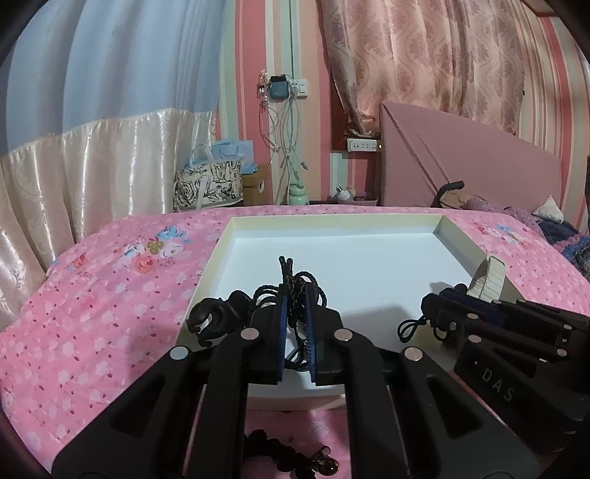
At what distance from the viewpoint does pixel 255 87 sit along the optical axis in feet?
2.845

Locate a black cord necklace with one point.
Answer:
(291, 280)

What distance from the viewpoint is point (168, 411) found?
39 millimetres

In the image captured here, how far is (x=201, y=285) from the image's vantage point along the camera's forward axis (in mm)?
187

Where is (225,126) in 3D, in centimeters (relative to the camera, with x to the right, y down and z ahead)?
(-32.8, -51.5, 95.5)

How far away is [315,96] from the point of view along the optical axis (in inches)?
34.91

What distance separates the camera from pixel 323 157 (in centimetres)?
102.4

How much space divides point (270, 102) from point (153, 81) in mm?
606

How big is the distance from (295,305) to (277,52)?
43.09 inches

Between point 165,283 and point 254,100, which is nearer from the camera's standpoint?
point 165,283

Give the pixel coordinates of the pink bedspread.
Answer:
[92,295]

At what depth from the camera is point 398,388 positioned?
57 mm

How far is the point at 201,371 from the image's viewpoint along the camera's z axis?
0.062m

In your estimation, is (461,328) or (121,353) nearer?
(461,328)

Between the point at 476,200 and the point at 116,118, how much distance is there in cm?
126.5

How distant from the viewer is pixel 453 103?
32.61 inches

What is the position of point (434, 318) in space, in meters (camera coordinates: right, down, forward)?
(0.091, 0.054, 0.123)

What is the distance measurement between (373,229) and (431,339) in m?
0.184

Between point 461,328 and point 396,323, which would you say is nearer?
point 461,328
